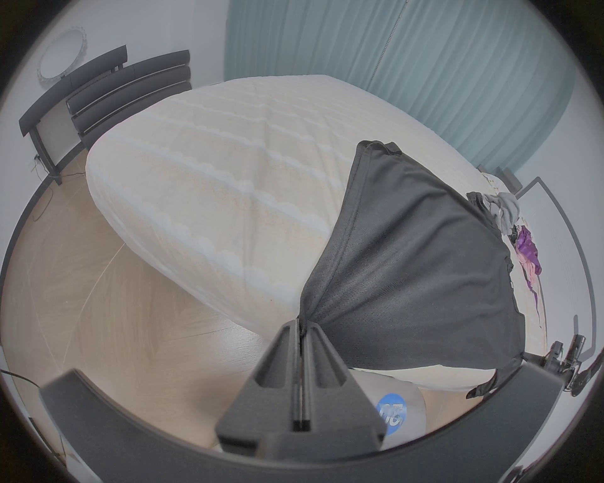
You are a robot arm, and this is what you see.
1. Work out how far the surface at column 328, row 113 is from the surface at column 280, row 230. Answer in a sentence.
Taking depth into account, the surface at column 328, row 113 and the surface at column 280, row 230 are 363 mm apart.
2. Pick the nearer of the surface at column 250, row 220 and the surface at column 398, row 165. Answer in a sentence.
Of the surface at column 250, row 220 and the surface at column 398, row 165, nearest the camera position is the surface at column 250, row 220.
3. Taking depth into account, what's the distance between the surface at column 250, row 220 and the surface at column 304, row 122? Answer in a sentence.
The distance from the surface at column 250, row 220 to the surface at column 304, row 122 is 252 mm.
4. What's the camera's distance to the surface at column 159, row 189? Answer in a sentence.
The camera sees the surface at column 159, row 189 at a depth of 141 mm.
